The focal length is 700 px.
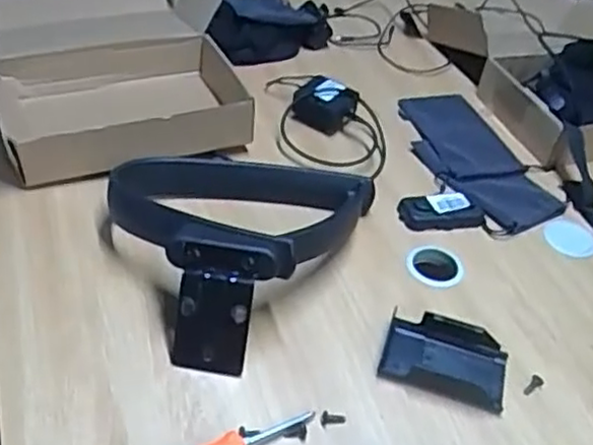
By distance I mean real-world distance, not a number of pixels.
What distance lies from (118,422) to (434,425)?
30.2 cm

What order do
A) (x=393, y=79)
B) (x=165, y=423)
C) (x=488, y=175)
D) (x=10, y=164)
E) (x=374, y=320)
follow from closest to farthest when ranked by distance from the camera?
(x=165, y=423), (x=374, y=320), (x=10, y=164), (x=488, y=175), (x=393, y=79)

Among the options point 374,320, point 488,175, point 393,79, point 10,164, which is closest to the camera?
point 374,320

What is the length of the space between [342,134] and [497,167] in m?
0.23

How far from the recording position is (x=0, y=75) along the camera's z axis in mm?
1016

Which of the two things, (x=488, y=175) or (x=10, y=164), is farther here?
(x=488, y=175)

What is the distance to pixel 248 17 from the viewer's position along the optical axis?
3.976ft

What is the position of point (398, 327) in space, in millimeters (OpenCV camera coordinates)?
(112, 115, 766)

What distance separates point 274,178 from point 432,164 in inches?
10.10

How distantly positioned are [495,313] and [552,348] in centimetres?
7.3

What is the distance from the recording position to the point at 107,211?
33.65 inches

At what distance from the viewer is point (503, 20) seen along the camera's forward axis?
4.616 feet

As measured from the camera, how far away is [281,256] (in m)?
0.70

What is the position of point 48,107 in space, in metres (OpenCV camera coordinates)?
(-0.381, -0.177, 1.072)

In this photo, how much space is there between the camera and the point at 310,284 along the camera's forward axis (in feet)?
2.65

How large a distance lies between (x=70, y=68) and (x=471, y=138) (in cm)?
61.5

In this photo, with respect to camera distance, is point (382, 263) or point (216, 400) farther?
point (382, 263)

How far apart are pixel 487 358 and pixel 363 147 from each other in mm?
412

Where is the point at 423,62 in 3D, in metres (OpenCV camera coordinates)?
(0.235, -0.294, 1.300)

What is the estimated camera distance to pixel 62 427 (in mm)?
636

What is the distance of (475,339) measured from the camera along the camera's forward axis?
0.75 metres

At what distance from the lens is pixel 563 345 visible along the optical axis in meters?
0.79

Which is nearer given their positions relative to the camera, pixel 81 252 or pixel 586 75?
pixel 81 252
